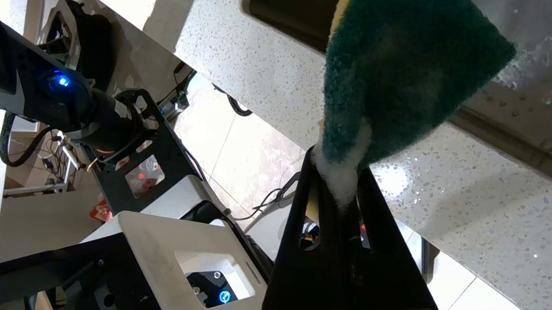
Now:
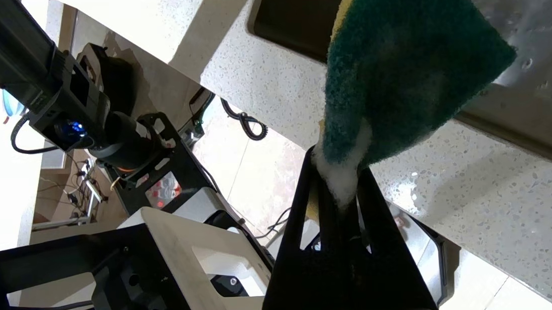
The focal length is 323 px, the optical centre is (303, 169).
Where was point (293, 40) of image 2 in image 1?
[291, 22]
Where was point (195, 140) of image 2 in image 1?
[179, 111]
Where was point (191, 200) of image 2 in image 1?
[174, 188]
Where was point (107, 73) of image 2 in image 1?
[84, 33]
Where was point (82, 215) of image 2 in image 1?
[58, 181]
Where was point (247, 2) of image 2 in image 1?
out of view
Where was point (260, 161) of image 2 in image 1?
[246, 138]
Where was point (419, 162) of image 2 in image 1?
[423, 173]
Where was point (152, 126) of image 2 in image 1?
[133, 104]
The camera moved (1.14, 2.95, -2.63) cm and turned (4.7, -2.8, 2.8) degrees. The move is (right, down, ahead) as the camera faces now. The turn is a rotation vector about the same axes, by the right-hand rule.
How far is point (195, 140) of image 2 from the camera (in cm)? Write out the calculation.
Match in image 1: (179, 111)
Lens distortion: small
Corrected for the turn = (179, 111) rotated by (-4.7, 2.8, -2.8) degrees = (196, 144)
Shift in y = 144 - 140 = 4 px, too small to triangulate
Depth by eye ≈ 187.1 cm
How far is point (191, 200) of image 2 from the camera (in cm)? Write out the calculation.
Match in image 1: (174, 188)
Lens distortion: small
Corrected for the turn = (174, 188) rotated by (-4.7, 2.8, -2.8) degrees = (193, 220)
Shift in y = 220 - 200 = 20 px
Pixels from centre = 220 - 169 = 51 px
Depth = (focal length · move down - pixels from centre · move ahead) / shift = (323 · 2.95 - 51 · (-2.63)) / 20 = (952.85 - (-134.13)) / 20 = 1086.98 / 20 = 54.3 cm
